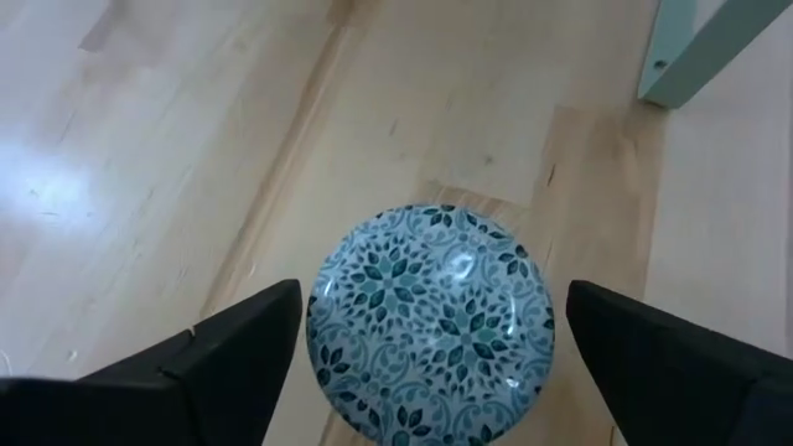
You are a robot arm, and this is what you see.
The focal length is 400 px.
Euclidean distance to the round patterned lavender holder at (430, 323) from fingertips (cm): 1.1
